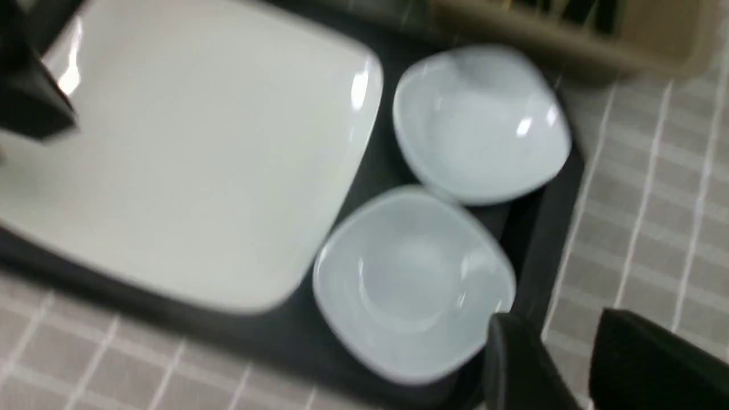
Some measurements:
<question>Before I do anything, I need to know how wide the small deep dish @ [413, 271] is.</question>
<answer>12.3 centimeters</answer>
